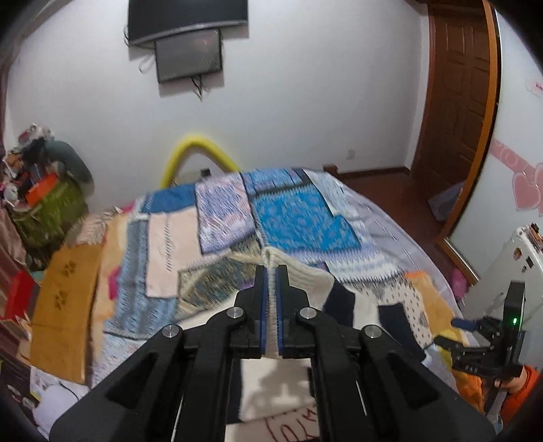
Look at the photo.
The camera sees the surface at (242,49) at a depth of 97 cm.
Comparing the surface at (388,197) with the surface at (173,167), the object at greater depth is the surface at (388,197).
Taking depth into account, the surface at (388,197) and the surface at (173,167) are 173 cm apart.
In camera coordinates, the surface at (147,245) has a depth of 54 cm.
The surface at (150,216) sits 60 cm from the camera.
